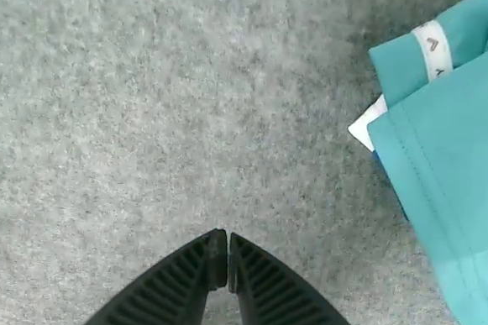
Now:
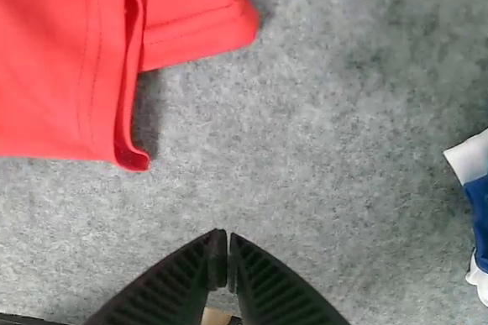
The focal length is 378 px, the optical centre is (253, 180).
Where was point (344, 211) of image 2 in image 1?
[282, 205]
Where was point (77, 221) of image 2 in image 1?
[50, 268]
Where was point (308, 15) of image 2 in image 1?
[183, 38]
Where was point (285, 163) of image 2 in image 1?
[211, 173]
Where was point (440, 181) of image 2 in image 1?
[362, 156]
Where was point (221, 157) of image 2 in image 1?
[154, 181]
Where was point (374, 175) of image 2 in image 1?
[296, 165]
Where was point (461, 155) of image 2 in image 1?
[364, 127]
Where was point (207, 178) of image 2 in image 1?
[148, 203]
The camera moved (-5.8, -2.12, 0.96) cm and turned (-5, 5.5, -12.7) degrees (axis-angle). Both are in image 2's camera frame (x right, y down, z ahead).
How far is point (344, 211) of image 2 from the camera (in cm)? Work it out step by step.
Same point in image 1: (282, 205)
Lens distortion: small
Without the rotation = (282, 205) rotated by (5, -5.5, 12.7) degrees = (243, 174)
Parallax in x = 243 - 344 = -101 px
Pixels from centre = 243 - 253 = -10 px
Depth = (focal length × move right - pixels from centre × move ahead) / parallax = (378 × (-5.8) - (-10) × 0.96) / (-101) = (-2192.4 - (-9.6)) / (-101) = -2182.8 / (-101) = 21.6 cm
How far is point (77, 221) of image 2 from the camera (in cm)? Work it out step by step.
Same point in image 1: (50, 268)
Lens distortion: small
Without the rotation = (50, 268) rotated by (5, -5.5, 12.7) degrees = (-8, 185)
Parallax in x = -8 - 77 = -85 px
Pixels from centre = -8 - 253 = -261 px
Depth = (focal length × move right - pixels from centre × move ahead) / parallax = (378 × (-5.8) - (-261) × 0.96) / (-85) = (-2192.4 - (-250.56)) / (-85) = -1941.84 / (-85) = 22.8 cm
